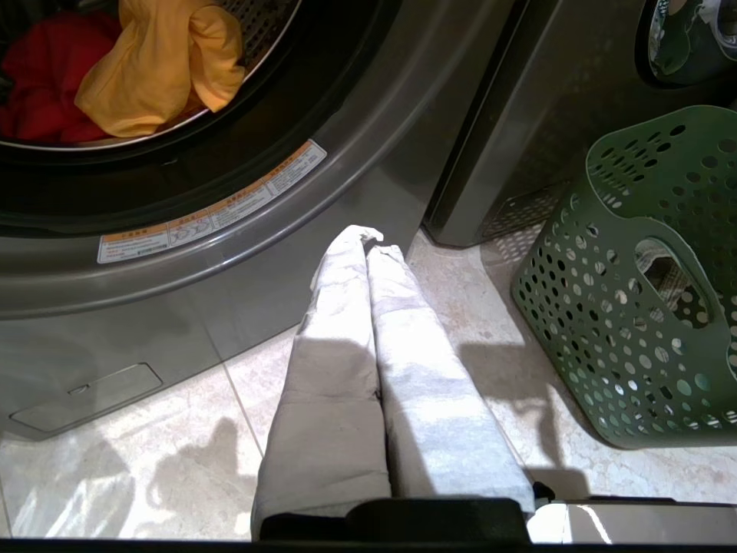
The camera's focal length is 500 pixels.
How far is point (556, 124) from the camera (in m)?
0.577
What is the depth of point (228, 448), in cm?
67.0
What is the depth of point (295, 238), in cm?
51.5
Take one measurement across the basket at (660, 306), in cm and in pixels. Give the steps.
Real size ≈ 38.7 cm
Edge pixels: (660, 117), (660, 446)
Apparent size = 446 - 117 = 329 px
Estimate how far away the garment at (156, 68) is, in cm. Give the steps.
Real size ≈ 12.8 cm
Edge pixels: (93, 68), (242, 68)
Apparent size = 242 - 93 = 149 px
Depth = focal length · real size / apparent size = 500 · 12.8 / 149 = 43.0 cm
